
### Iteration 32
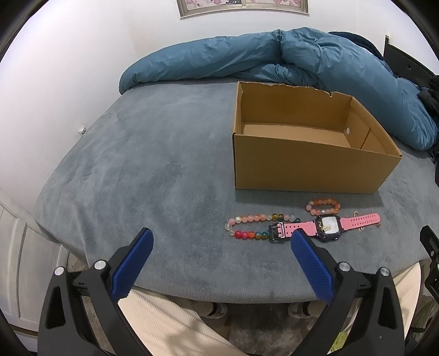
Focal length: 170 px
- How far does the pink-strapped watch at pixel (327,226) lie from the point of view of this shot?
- 21.7 cm
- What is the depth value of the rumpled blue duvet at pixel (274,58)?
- 54.9 cm
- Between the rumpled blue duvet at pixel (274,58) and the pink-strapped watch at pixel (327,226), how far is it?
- 69.8 cm

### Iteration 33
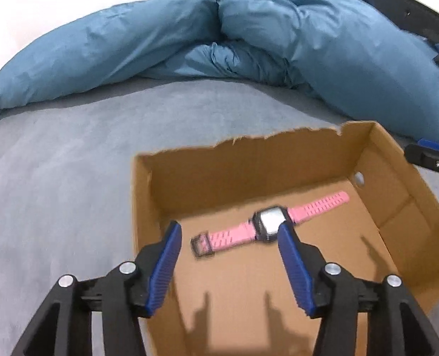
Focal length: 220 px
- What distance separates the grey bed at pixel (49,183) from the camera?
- 30.0 cm
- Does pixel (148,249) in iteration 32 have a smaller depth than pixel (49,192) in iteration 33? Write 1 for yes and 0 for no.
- 1
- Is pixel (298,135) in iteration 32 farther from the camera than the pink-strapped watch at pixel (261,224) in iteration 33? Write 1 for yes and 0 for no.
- 1
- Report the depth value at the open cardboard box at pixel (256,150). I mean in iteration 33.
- 22.6 cm
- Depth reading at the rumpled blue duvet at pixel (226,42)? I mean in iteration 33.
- 47.9 cm
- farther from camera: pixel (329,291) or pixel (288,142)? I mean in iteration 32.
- pixel (288,142)
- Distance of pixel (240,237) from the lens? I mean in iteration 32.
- 24.1 cm
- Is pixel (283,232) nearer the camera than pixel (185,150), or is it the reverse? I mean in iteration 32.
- pixel (283,232)
